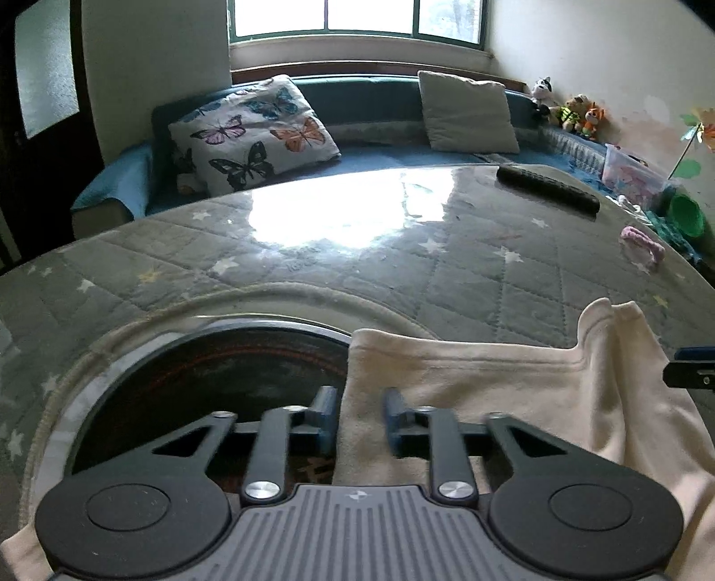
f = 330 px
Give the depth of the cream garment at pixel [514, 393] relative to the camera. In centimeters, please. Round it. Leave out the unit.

17

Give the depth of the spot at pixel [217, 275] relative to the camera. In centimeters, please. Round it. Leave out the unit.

25

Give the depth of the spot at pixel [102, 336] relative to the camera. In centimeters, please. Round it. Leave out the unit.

20

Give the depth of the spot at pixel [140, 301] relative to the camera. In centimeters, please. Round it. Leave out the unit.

23

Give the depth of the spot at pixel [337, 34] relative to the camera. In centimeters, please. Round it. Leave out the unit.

165

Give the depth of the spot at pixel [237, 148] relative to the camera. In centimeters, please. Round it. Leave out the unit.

108

